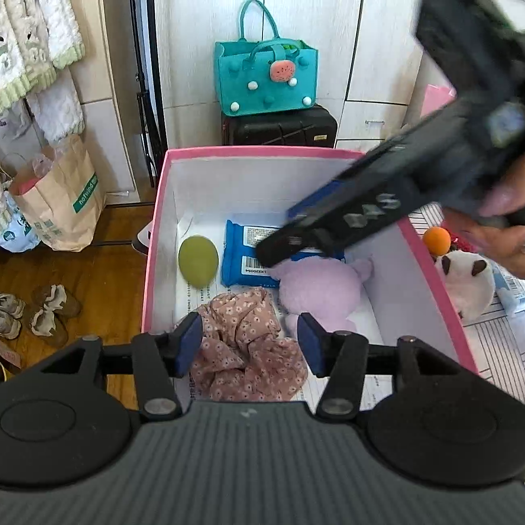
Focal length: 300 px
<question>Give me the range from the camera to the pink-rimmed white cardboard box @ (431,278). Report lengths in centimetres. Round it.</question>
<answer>In this image, the depth of the pink-rimmed white cardboard box @ (431,278) is roughly 20 centimetres.</answer>
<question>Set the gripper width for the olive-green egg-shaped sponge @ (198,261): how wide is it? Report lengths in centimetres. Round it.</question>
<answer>The width across the olive-green egg-shaped sponge @ (198,261) works out to 4 centimetres.</answer>
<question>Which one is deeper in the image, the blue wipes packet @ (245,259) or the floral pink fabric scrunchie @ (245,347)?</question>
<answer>Of the two, the floral pink fabric scrunchie @ (245,347) and the blue wipes packet @ (245,259), the farther is the blue wipes packet.</answer>
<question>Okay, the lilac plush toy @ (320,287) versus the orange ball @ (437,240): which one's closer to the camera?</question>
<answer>In the depth comparison of the lilac plush toy @ (320,287) and the orange ball @ (437,240), the closer one is the lilac plush toy.</answer>
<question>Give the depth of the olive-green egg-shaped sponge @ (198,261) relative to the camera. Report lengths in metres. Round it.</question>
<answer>The olive-green egg-shaped sponge @ (198,261) lies at roughly 0.28 metres from the camera.</answer>
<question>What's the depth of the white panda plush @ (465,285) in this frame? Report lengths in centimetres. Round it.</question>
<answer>Looking through the camera, the white panda plush @ (465,285) is about 25 centimetres away.</answer>
